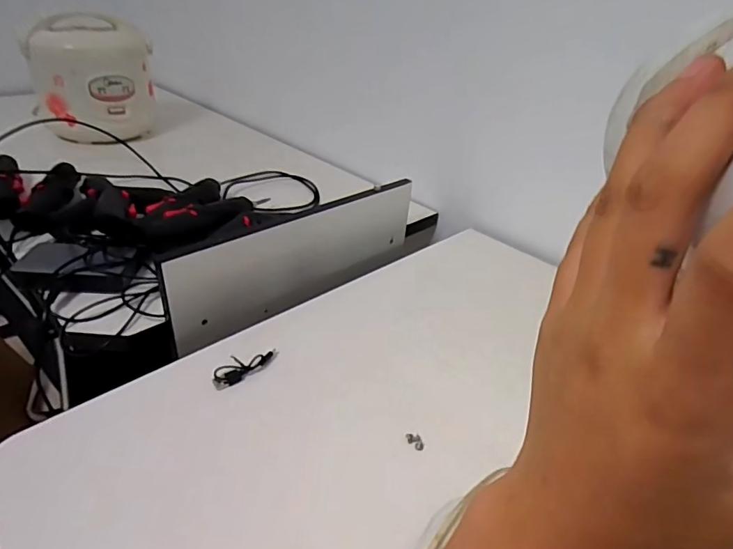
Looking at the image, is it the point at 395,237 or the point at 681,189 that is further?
the point at 395,237

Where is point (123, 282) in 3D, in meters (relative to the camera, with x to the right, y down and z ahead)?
(-0.297, 0.010, 0.590)

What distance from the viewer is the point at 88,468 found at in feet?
1.36

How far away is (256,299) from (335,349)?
144mm

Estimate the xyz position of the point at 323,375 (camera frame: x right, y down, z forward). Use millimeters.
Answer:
(-44, 104, 494)

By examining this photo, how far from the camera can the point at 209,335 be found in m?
0.59

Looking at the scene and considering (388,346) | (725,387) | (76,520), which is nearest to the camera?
(725,387)

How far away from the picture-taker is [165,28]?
1.36 meters

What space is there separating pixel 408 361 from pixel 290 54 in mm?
1065

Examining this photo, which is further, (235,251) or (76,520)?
(235,251)

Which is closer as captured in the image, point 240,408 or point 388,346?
point 240,408

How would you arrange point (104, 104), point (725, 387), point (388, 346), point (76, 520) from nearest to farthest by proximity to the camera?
point (725, 387) < point (76, 520) < point (388, 346) < point (104, 104)

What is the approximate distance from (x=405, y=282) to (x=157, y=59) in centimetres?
116.5

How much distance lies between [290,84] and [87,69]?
0.54 m

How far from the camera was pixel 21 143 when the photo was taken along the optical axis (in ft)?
2.85

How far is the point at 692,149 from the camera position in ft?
0.39

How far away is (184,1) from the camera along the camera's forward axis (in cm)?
131.8

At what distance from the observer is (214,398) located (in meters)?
0.46

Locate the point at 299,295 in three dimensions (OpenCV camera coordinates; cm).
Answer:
(-9.1, 2.8, 65.6)

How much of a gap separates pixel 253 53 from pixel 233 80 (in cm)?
9.8

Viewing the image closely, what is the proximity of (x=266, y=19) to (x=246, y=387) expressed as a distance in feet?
3.73

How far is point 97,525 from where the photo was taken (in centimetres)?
41.1

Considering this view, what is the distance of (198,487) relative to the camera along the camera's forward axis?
421mm
